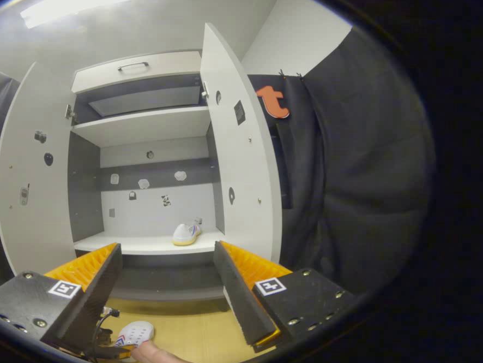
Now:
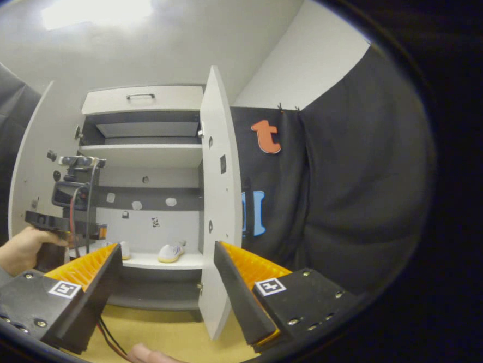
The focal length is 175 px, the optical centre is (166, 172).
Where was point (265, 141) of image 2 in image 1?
[272, 105]
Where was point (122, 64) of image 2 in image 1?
[110, 47]
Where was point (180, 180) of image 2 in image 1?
[188, 151]
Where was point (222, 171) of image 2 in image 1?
[240, 120]
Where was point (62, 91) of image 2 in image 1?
[46, 70]
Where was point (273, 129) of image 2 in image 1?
[279, 94]
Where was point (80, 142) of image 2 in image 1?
[73, 122]
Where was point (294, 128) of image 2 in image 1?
[299, 93]
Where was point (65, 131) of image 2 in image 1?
[53, 111]
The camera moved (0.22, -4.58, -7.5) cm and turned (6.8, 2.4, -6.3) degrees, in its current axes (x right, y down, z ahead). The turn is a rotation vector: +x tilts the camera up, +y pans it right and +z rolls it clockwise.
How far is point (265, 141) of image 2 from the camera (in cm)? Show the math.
In image 1: (272, 105)
Lens distortion: too large to triangulate
Depth ≈ 105.1 cm
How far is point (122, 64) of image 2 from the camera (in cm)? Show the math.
In image 1: (110, 47)
Lens distortion: too large to triangulate
Depth ≈ 177.0 cm
